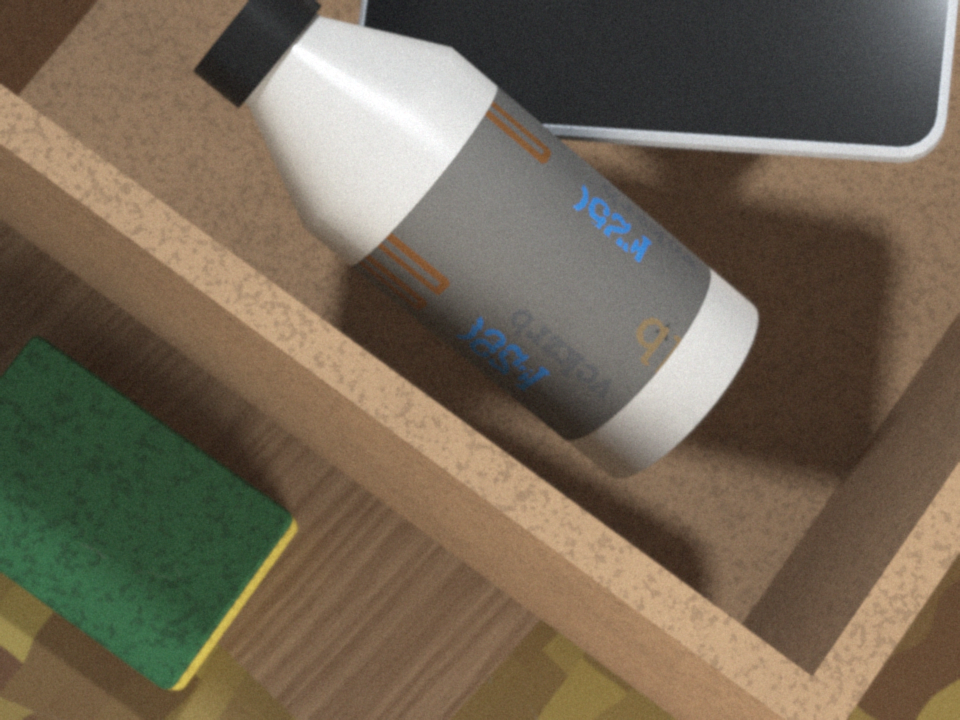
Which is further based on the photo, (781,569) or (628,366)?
(781,569)

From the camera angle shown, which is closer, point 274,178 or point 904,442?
point 904,442

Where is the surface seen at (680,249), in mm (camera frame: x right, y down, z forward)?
(46, -25, 408)

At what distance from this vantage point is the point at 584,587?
39.1 cm

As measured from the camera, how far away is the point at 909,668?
0.534 m

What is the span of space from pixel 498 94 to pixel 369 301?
162 mm

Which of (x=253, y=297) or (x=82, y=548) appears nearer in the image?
(x=253, y=297)

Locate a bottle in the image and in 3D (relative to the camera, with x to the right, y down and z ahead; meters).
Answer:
(487,229), at (0.002, -0.028, 0.385)

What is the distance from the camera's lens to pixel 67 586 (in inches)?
19.97

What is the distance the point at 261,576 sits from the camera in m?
0.527

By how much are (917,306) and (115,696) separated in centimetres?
27.3

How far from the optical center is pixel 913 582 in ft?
1.209

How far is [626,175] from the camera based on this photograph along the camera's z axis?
559 mm

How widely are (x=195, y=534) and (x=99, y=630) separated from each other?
0.125ft

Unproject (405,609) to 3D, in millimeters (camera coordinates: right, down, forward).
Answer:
(-22, 75, 534)

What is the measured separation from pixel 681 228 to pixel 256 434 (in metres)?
0.147

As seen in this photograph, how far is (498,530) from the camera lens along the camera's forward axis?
0.404 metres

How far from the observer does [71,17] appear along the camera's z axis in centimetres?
55.7
